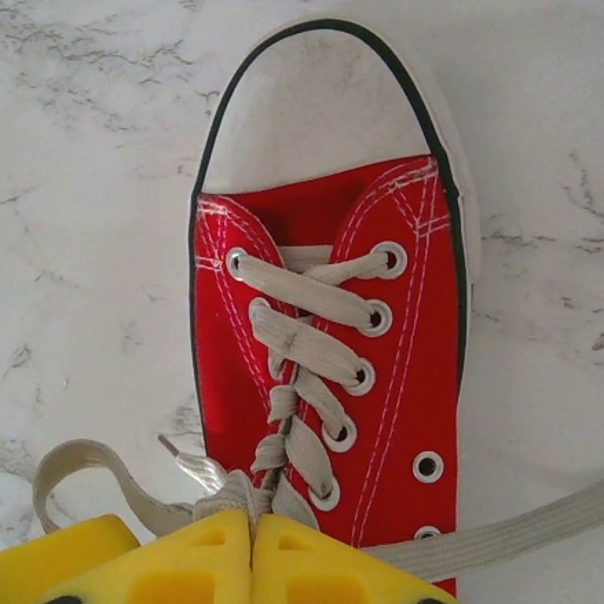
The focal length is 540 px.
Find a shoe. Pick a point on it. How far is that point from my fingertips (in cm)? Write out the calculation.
Where the fingertips would meet: at (252, 543), depth: about 9.3 cm
Shoe: at (336, 216), depth: about 14.7 cm
Forward = object depth - fingertip depth = 14.7 - 9.3 = 5.4 cm
Right of the fingertips: about 2.3 cm
Down from the fingertips: about -6.8 cm
Straight-line distance = sqrt(forward^2 + right^2 + down^2) = sqrt(5.4^2 + 2.3^2 + (-6.8)^2) = 9.0 cm
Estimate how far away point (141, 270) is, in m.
0.217
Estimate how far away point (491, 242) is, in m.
0.167
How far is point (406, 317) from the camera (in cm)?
14.0
